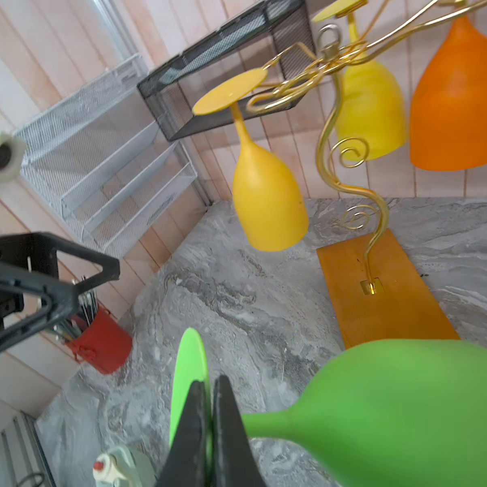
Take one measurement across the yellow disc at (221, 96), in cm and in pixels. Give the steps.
Actual span ≈ 8.2 cm
Endpoints: (195, 114), (264, 69)
Span in pixels = √((264 − 195)² + (114 − 69)²) = 82 px
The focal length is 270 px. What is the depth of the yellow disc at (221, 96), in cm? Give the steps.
Depth = focal length × actual span ÷ span in pixels = 270 × 8.2 ÷ 82 = 27.0 cm
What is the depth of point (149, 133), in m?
0.68
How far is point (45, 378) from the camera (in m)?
0.66
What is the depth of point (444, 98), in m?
0.25
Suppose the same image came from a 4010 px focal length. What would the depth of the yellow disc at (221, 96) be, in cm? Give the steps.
Depth = focal length × actual span ÷ span in pixels = 4010 × 8.2 ÷ 82 = 401.0 cm
